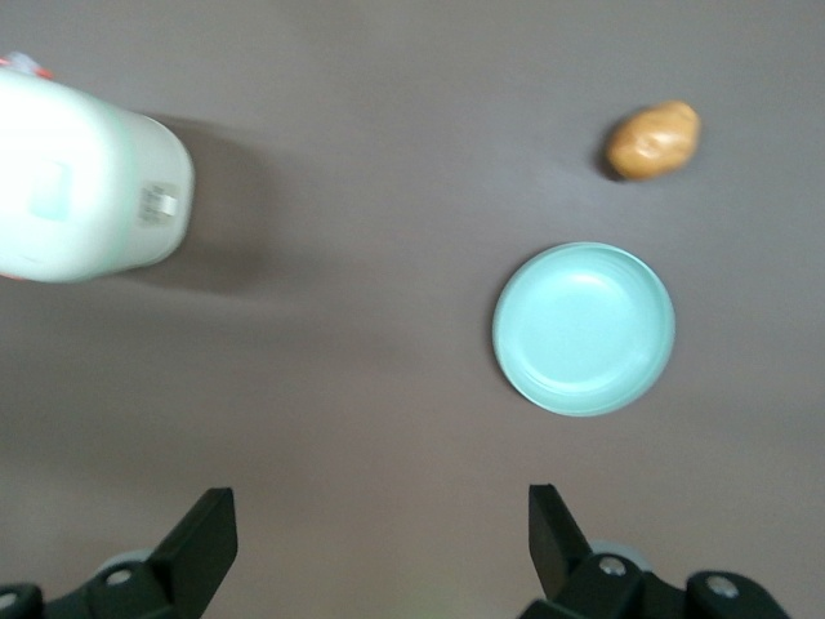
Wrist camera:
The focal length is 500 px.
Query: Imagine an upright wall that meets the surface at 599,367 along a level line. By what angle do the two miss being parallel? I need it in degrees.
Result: 89
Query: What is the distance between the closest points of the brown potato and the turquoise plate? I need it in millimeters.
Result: 72
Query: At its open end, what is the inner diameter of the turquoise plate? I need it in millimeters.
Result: 184
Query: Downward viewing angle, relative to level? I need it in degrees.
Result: 79
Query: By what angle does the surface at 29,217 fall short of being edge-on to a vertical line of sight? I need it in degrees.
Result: 82
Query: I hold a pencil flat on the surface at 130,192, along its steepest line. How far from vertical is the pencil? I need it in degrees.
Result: 1
